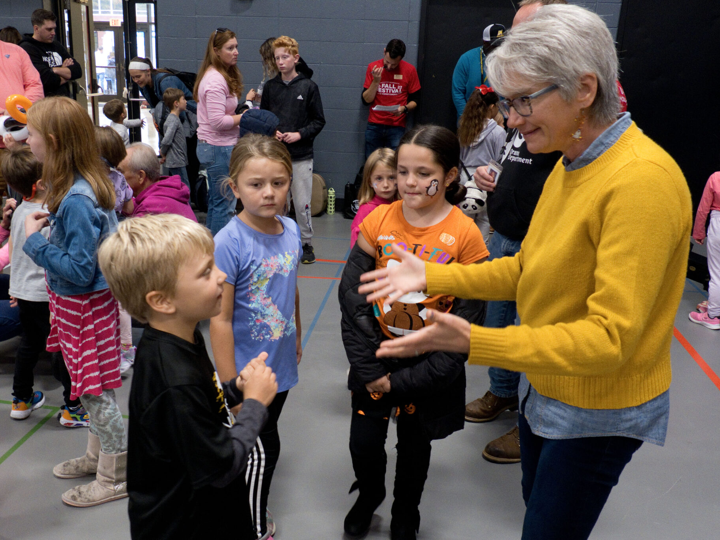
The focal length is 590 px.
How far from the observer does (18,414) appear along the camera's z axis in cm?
285

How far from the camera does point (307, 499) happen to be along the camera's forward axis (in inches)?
94.8

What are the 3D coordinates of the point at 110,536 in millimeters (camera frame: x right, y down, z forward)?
(-912, 972, 2153)

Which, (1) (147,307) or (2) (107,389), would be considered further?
(2) (107,389)

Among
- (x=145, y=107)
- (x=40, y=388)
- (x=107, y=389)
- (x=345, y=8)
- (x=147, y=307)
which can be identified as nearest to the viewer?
(x=147, y=307)

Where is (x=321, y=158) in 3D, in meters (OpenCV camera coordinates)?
(-0.50, -1.43, 7.56)

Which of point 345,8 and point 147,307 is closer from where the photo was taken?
point 147,307

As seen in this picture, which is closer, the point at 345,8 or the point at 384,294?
the point at 384,294

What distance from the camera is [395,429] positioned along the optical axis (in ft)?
9.54

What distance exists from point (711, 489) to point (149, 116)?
1299cm

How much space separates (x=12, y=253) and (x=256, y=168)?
154cm

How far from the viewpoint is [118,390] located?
3.15 metres

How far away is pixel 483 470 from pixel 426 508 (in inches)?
15.6

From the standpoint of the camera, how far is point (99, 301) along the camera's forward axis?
7.48 ft

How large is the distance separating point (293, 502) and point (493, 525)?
2.61ft

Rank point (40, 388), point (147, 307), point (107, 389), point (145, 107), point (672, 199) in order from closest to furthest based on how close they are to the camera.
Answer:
point (672, 199), point (147, 307), point (107, 389), point (40, 388), point (145, 107)

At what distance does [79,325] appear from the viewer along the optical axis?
2245 mm

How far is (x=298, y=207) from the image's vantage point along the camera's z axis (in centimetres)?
537

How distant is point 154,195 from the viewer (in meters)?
3.39

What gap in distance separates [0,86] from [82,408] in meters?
3.26

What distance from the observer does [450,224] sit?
201cm

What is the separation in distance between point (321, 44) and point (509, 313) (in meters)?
5.35

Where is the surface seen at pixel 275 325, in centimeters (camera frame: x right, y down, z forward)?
(-28, 19, 199)
